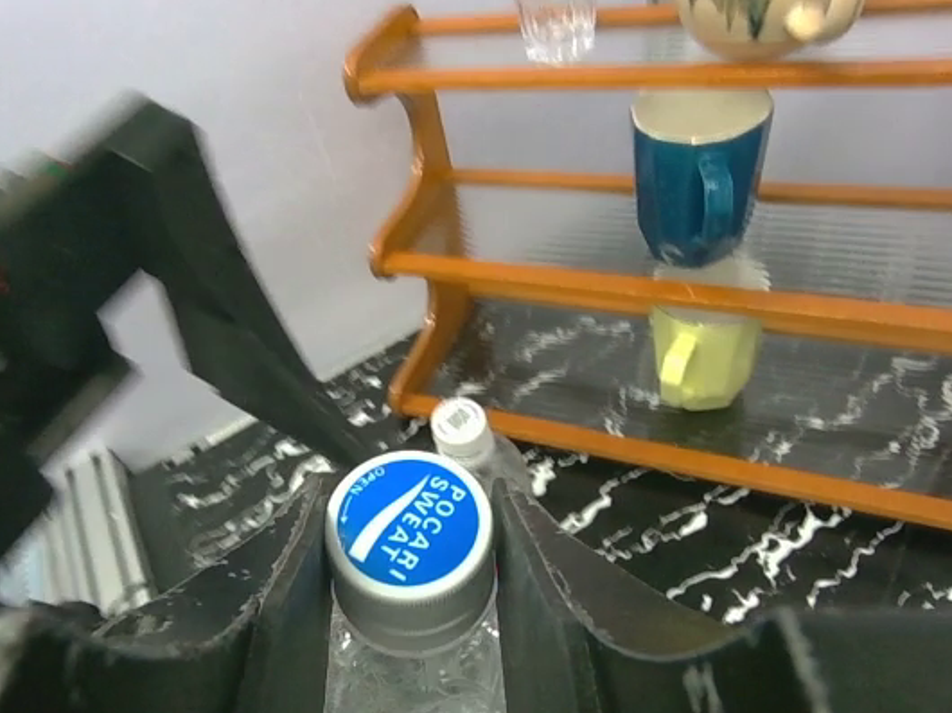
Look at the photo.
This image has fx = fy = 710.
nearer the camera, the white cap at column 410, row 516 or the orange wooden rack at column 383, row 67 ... The white cap
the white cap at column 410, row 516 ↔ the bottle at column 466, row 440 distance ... 25.5 cm
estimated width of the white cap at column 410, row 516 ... 2.7 cm
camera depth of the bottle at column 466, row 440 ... 37.3 cm
